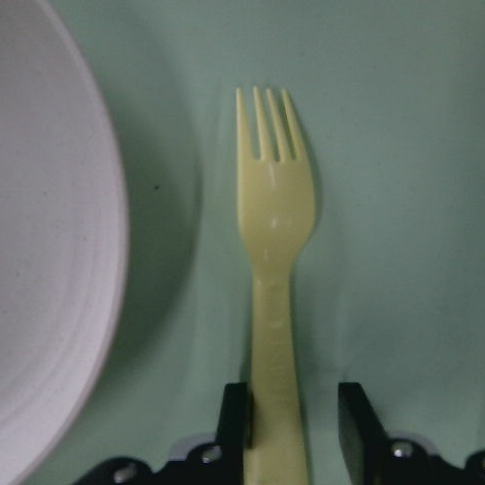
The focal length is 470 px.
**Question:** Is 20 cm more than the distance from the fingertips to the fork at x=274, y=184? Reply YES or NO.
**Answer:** YES

